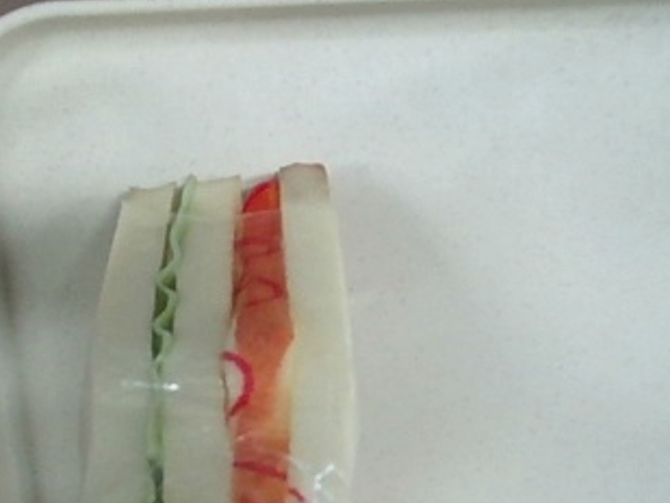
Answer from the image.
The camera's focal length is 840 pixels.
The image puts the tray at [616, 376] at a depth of 22.8cm.
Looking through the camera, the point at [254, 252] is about 15.5cm away.
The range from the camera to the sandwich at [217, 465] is 12.7cm.
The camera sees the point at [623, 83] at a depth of 21.8cm.
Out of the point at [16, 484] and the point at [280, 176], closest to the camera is the point at [280, 176].
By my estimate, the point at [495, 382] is 22.6cm from the camera.
